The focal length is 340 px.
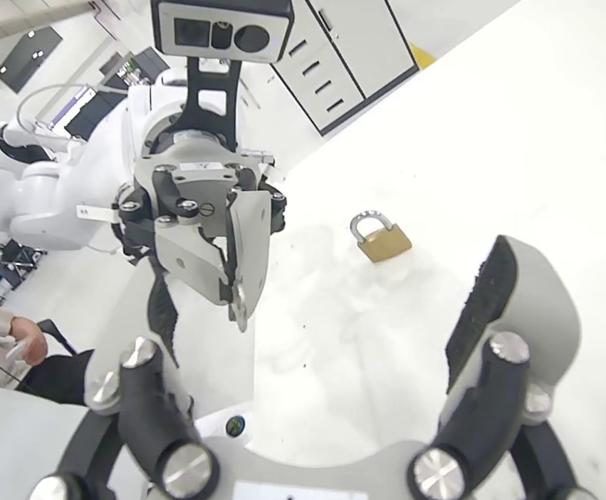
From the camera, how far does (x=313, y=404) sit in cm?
30.2

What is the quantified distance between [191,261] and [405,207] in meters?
0.268

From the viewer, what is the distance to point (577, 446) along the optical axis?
0.176m

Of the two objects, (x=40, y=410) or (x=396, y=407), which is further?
(x=40, y=410)

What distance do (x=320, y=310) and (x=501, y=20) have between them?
490 mm

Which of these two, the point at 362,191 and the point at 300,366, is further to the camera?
the point at 362,191

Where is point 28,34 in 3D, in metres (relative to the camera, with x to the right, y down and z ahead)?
(-4.207, -3.317, 4.773)

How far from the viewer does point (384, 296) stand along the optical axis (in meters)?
0.320

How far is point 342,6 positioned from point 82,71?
5.386 meters

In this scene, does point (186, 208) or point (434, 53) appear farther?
point (434, 53)

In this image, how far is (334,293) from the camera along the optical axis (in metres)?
0.365

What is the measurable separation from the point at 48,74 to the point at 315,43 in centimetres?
541.8

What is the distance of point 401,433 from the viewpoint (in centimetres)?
24.0

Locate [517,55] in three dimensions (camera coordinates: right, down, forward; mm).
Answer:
(267, -240, 397)

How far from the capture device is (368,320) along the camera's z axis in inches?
12.45

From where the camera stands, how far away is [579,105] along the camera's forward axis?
0.301 metres

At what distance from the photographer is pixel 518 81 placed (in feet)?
1.220
